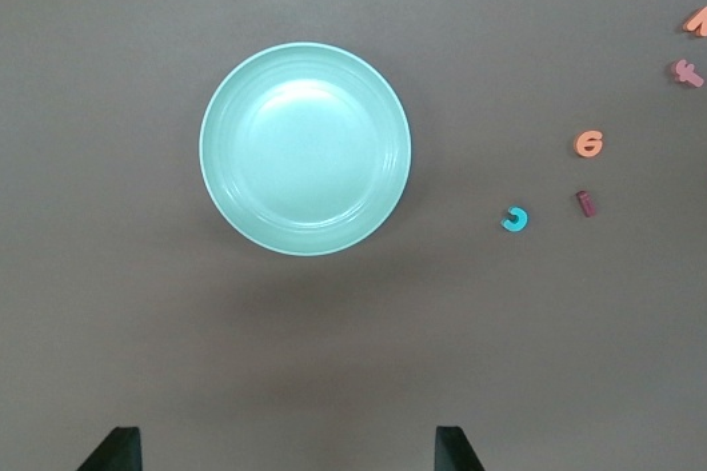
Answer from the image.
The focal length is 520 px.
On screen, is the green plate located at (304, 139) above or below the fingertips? above
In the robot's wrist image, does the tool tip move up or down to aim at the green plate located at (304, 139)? up
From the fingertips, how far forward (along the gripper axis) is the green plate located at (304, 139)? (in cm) 34.7cm
